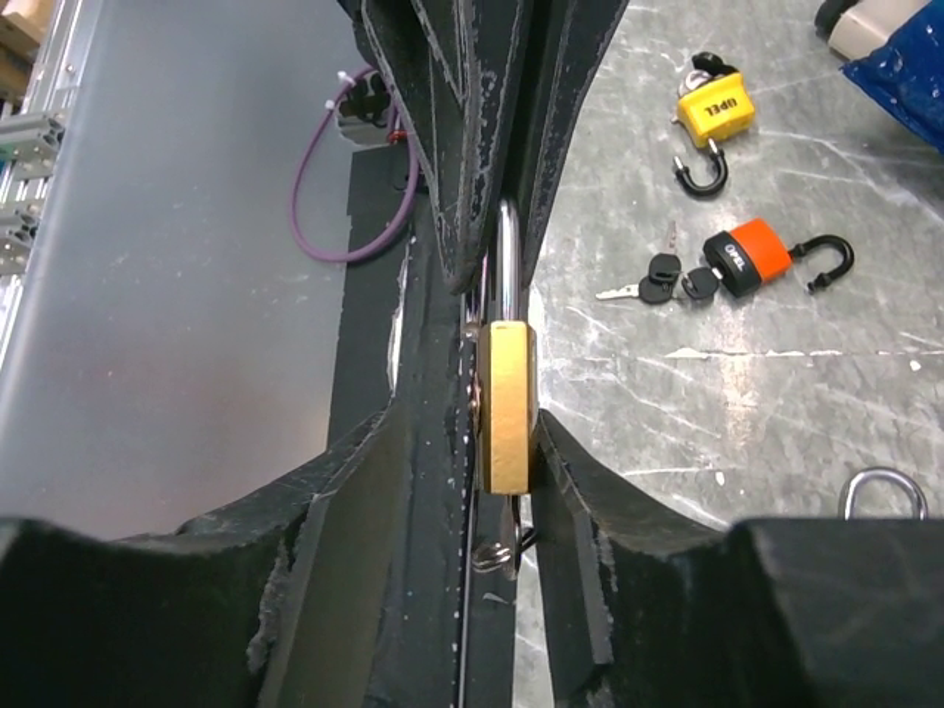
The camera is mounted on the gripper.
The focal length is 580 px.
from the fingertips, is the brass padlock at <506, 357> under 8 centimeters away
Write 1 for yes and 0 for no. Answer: 1
